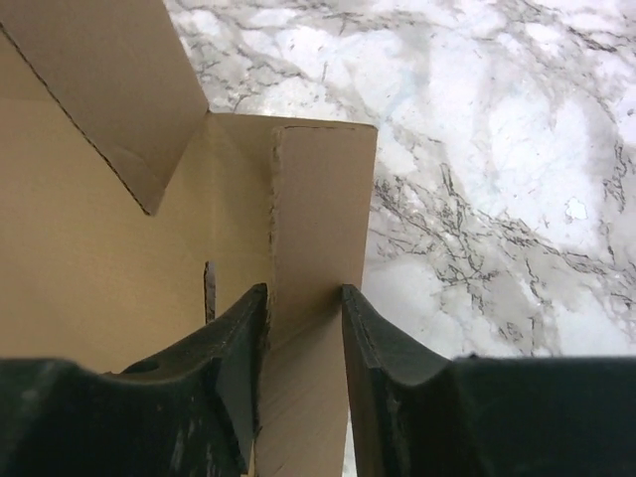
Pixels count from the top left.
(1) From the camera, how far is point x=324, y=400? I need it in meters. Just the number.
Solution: 0.161
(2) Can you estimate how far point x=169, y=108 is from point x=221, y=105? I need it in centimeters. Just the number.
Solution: 14.1
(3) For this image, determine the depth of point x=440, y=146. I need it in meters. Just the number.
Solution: 0.244
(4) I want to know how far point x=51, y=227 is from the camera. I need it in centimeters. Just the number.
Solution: 22.0
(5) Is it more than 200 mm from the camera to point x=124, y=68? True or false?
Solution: False.
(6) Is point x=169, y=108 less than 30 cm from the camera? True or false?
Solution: True.
